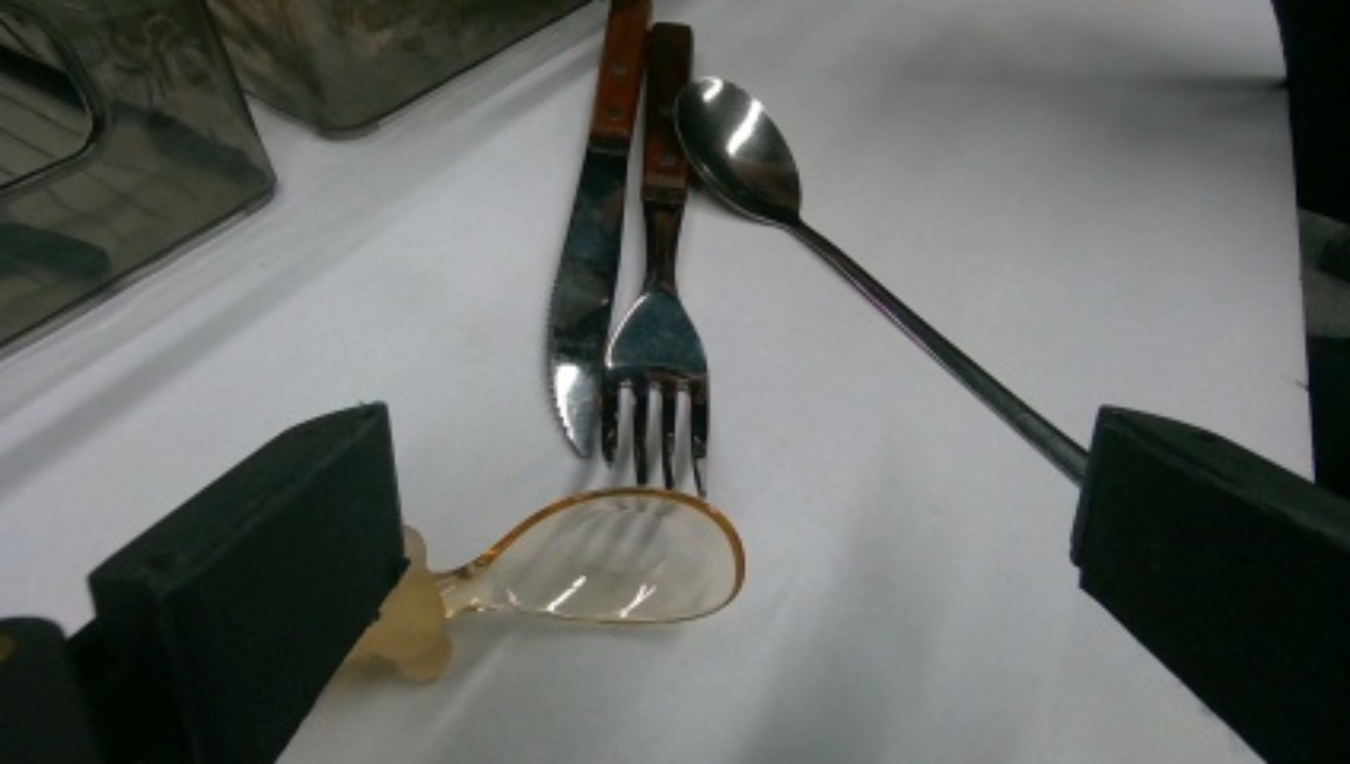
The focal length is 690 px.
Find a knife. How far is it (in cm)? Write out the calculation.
Pixel: (587, 265)
Edge pixels: (571, 223), (622, 230)
Apparent size = √((622 - 571)² + (230 - 223)²) = 51 px
Real size ≈ 1.4 cm
Distance from the camera = focal length × real size / apparent size = 690 × 1.4 / 51 = 18.9 cm
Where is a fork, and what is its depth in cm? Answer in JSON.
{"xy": [654, 351], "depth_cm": 16.3}
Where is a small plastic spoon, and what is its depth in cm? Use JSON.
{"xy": [625, 555], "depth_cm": 13.1}
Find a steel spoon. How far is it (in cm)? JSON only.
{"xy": [737, 151], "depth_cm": 20.1}
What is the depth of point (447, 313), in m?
0.168
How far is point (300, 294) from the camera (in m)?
0.167
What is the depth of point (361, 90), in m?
0.200
